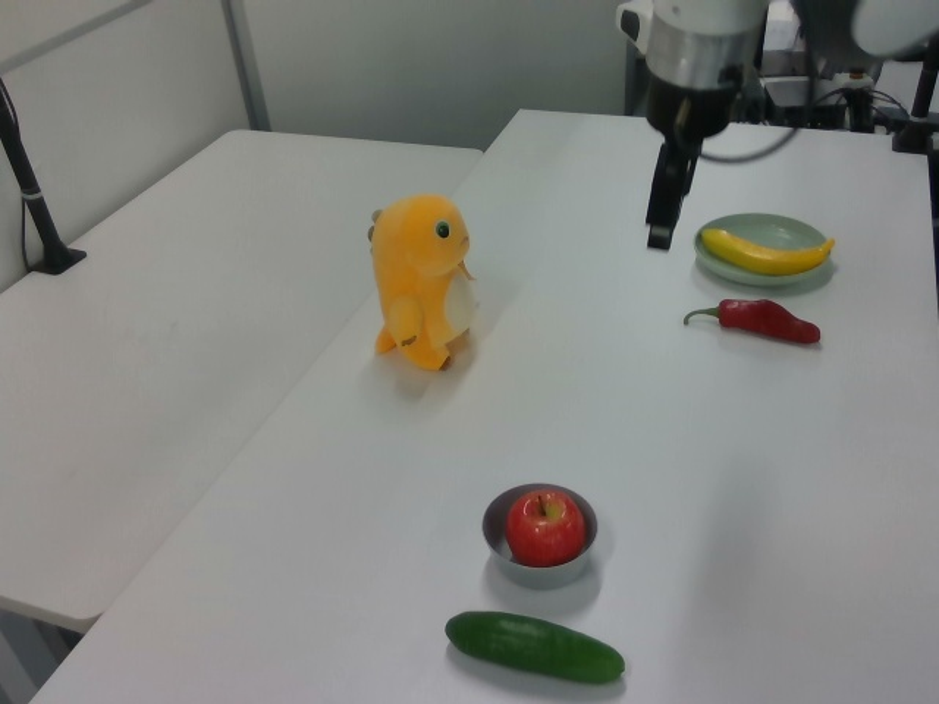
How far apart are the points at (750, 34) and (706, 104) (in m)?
0.066
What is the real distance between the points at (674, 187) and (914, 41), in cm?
21.5
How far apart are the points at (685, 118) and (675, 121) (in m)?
0.010
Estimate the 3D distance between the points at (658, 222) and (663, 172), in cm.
5.0
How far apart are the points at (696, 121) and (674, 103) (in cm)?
2.5
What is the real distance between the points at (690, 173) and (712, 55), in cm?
12.5
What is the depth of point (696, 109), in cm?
75.3
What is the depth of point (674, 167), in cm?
77.9
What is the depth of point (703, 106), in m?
0.751
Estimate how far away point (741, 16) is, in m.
0.690
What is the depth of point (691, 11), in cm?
69.1
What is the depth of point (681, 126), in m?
0.768
